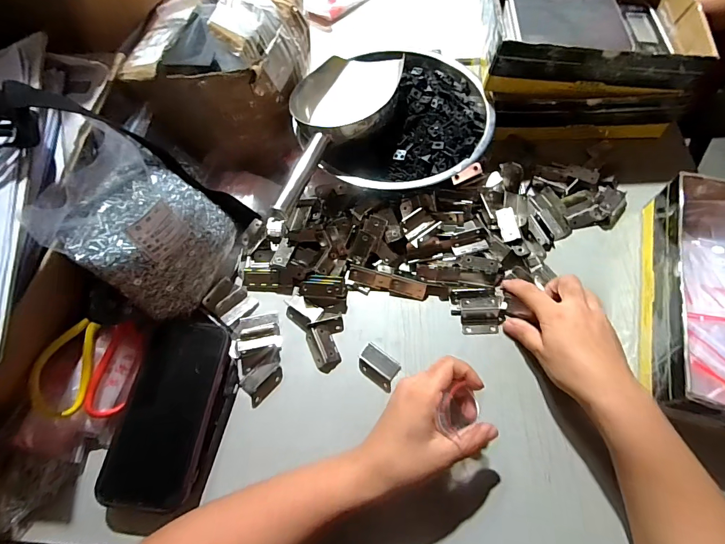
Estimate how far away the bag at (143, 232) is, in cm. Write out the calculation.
Edges: (52, 185), (206, 294)
True span ~ 19.7 cm
Span in pixels = sqrt((206 - 52)**2 + (294 - 185)**2) = 189 px
Focal length ~ 390 px
Depth = focal length * true span / span in pixels = 390 * 19.7 / 189 = 40.7 cm
